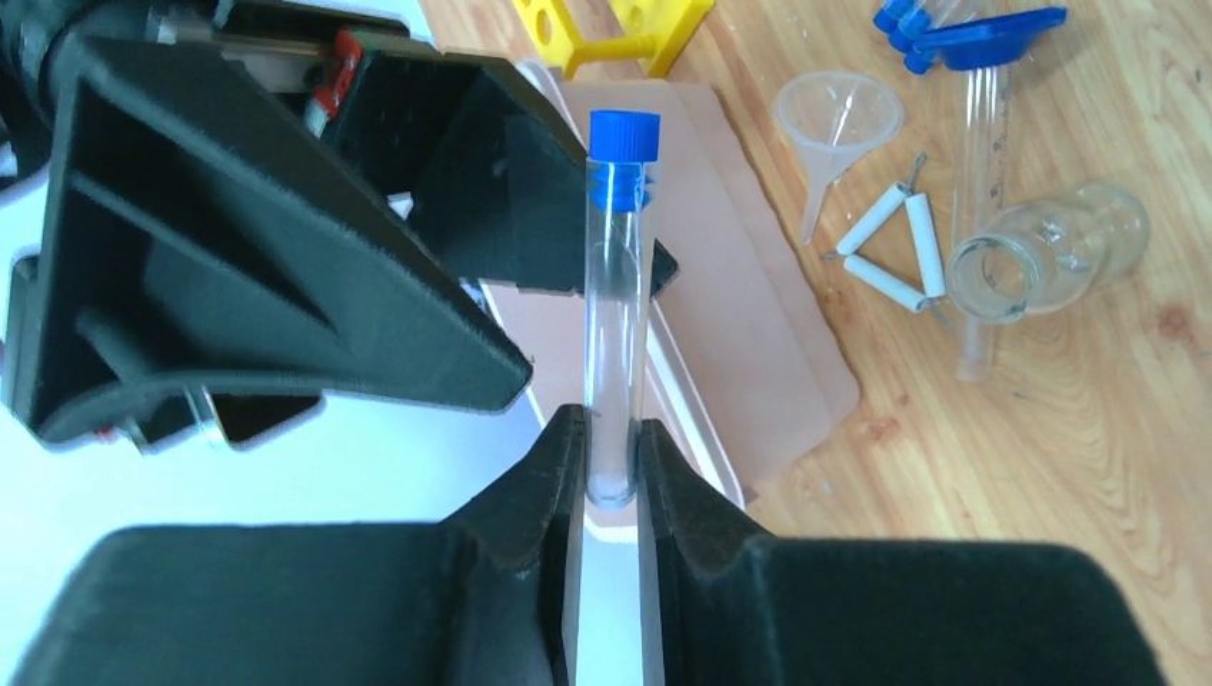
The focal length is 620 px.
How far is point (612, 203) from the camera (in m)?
0.11
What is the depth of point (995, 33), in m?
0.23
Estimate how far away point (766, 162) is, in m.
0.40
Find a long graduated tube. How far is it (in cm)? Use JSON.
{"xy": [625, 132], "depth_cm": 10.4}
